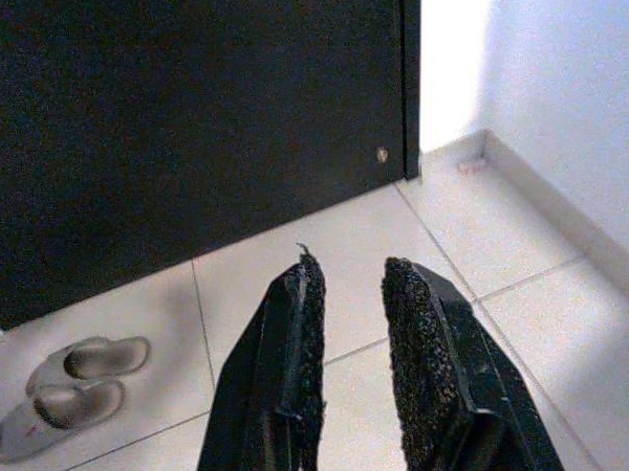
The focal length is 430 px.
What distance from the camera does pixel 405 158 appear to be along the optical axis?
1029 millimetres

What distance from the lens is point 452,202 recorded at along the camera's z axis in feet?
3.372

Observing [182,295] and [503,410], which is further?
[182,295]

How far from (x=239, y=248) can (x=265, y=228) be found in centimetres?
8.1

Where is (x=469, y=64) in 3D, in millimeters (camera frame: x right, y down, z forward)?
(334, -373, 913)

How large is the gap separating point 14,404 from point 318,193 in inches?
30.11

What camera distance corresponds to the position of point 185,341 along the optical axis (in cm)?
91.0

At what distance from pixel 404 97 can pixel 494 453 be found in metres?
0.912

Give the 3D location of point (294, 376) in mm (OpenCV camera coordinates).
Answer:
(-4, 24, 74)

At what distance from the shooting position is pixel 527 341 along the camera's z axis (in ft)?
2.649

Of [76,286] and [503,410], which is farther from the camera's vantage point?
[76,286]

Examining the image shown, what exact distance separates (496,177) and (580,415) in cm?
55.7

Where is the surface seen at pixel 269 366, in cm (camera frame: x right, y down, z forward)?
(-0.8, 2.2, 7.3)

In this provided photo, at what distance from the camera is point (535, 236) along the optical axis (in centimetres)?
94.0

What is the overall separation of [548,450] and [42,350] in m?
1.100

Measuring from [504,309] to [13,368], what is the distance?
103.3cm

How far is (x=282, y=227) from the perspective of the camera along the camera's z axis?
1.056 meters

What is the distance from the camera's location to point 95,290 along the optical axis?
99.0 cm

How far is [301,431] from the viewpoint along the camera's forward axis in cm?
7.5

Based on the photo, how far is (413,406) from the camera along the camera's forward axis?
0.082 metres
